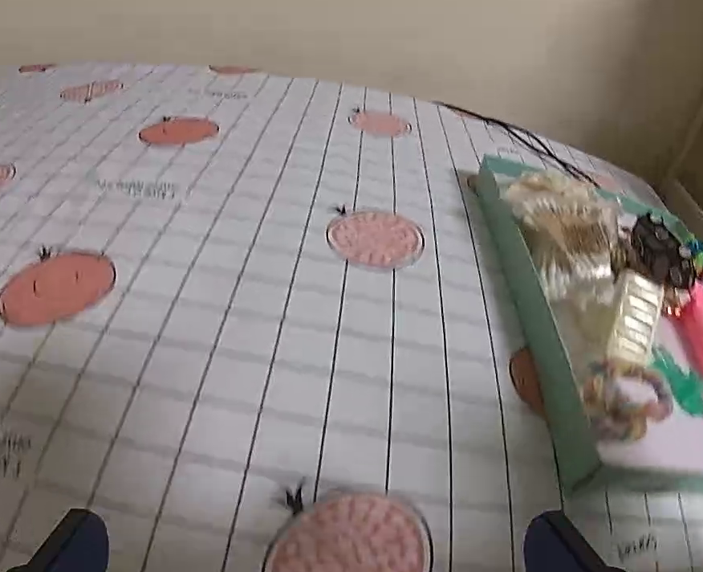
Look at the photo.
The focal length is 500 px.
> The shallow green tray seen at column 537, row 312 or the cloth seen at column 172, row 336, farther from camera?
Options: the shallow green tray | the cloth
the shallow green tray
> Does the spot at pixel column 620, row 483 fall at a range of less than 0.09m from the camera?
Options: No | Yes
No
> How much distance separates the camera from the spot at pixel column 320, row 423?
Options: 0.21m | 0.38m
0.21m
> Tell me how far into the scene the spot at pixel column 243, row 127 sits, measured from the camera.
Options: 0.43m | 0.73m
0.43m
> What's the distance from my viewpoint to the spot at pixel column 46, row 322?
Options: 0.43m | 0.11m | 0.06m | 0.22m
0.22m
